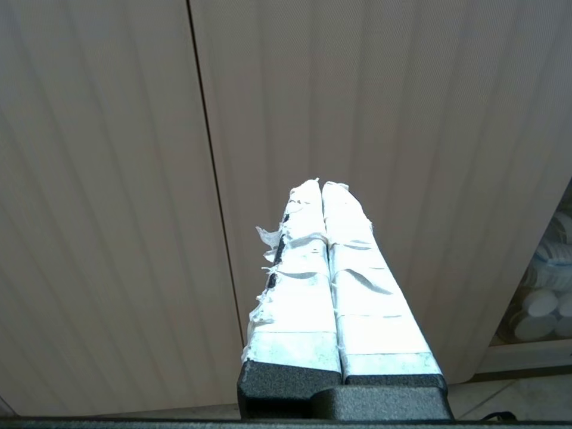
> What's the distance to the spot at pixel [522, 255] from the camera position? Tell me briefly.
Seen from the camera, the spot at pixel [522, 255] lies at a depth of 52.2 cm.
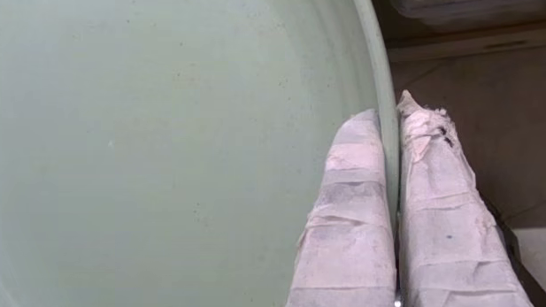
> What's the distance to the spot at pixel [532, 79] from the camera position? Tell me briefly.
Seen from the camera, the spot at pixel [532, 79] lies at a depth of 103.2 cm.
